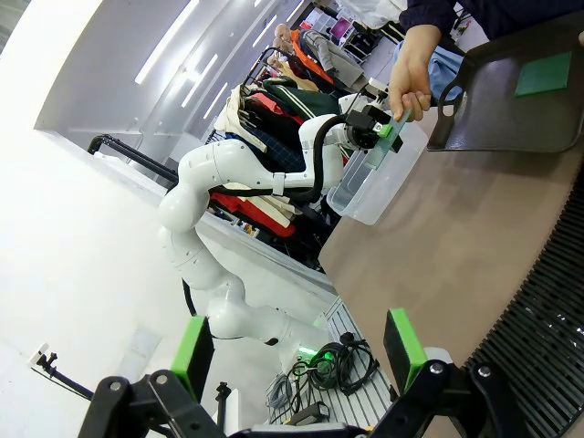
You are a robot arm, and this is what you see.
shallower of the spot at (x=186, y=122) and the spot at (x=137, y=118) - the spot at (x=137, y=118)
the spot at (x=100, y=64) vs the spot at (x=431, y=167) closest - the spot at (x=431, y=167)
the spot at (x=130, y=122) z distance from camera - 335 centimetres
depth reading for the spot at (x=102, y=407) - 8 centimetres
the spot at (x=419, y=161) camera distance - 81 centimetres
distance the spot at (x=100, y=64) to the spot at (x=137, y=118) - 159 centimetres
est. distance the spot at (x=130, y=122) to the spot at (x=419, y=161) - 351 centimetres
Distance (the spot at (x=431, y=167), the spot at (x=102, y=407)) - 80 centimetres
